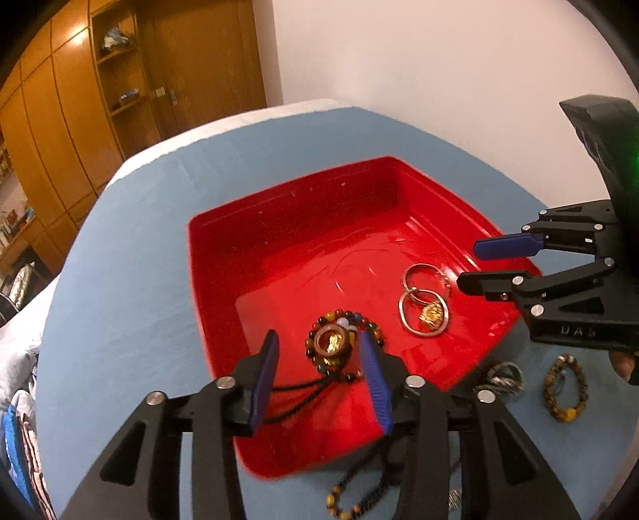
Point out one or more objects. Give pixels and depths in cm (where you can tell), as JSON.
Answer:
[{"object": "black bead necklace", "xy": [356, 498]}, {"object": "brown bead bracelet", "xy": [565, 390]}, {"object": "coloured bead bracelet", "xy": [372, 326]}, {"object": "wooden ring pendant", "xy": [330, 343]}, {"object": "red tray", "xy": [288, 224], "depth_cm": 27.3}]

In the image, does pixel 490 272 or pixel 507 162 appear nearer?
pixel 490 272

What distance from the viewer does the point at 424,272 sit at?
0.24 meters

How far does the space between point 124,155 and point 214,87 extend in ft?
3.44

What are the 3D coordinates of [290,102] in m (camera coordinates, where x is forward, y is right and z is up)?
(1.500, -0.218, 1.254)

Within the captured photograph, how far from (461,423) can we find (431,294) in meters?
0.17

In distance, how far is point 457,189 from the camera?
1.144 ft

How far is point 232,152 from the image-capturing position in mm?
504

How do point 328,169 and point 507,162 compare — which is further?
point 507,162

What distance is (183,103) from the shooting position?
5.274 ft

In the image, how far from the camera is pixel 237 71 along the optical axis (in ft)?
5.36

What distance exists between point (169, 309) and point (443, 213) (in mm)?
315

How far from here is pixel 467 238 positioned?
0.22m

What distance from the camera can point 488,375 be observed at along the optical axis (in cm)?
14.6

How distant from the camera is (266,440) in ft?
0.47

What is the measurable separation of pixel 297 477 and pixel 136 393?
16.5 centimetres

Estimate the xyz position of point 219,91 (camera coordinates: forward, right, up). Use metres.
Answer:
(1.709, -0.943, 1.700)

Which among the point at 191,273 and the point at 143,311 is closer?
the point at 191,273
